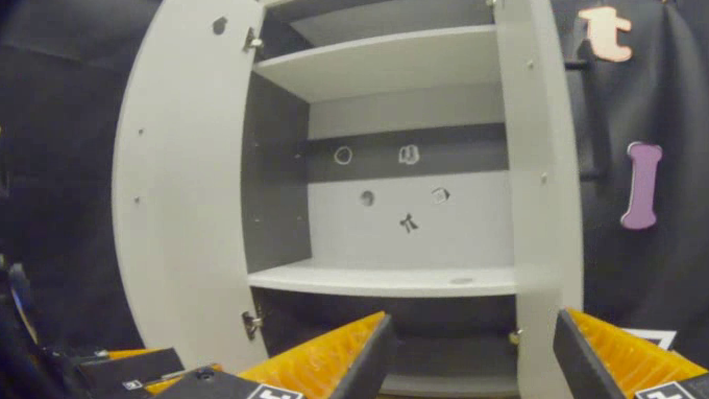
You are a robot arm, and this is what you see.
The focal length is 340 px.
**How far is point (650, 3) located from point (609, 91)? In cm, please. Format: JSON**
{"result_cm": 55.6}

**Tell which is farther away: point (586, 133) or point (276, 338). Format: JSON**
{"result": "point (586, 133)"}

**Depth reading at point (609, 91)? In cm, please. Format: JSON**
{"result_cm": 70.5}

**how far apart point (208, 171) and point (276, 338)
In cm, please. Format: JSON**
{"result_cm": 37.8}

